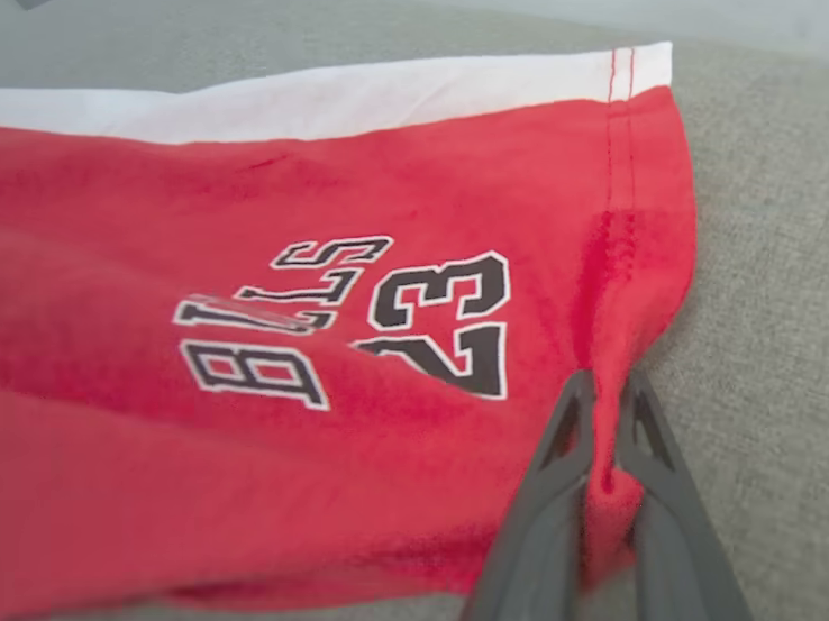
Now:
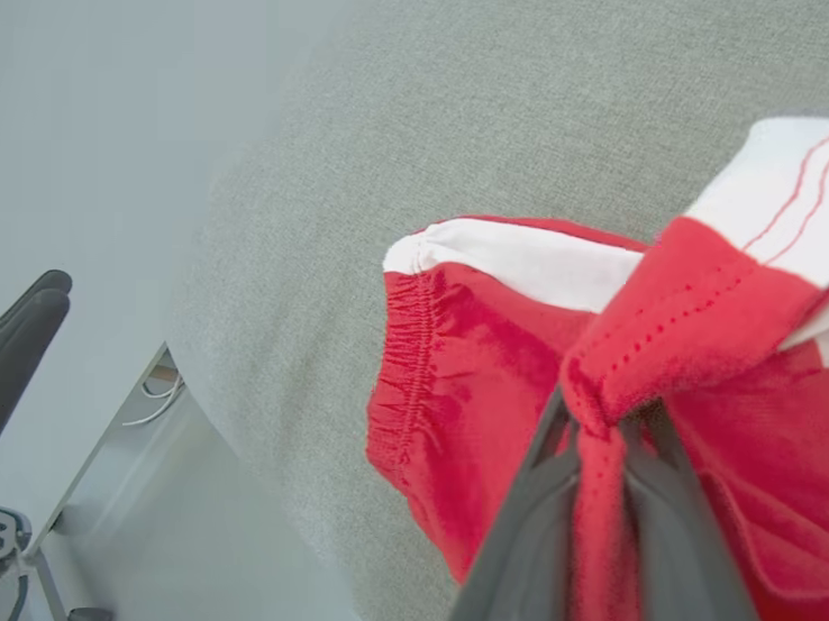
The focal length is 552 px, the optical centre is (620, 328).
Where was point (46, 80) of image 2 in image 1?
out of view
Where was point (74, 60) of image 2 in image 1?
out of view
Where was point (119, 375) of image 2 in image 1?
out of view
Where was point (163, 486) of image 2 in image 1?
out of view
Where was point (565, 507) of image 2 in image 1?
on the gripper
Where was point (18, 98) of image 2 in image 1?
out of view
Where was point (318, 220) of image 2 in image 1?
out of view
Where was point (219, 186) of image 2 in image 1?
out of view
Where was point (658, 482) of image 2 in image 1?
on the gripper
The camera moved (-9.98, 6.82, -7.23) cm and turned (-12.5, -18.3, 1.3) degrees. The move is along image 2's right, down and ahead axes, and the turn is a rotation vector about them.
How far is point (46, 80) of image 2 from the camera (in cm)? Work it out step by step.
Same point in image 1: out of view, so can't triangulate
Depth by eye ≈ 65.8 cm
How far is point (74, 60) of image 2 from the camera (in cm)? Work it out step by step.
Same point in image 1: out of view, so can't triangulate
Depth by eye ≈ 67.0 cm
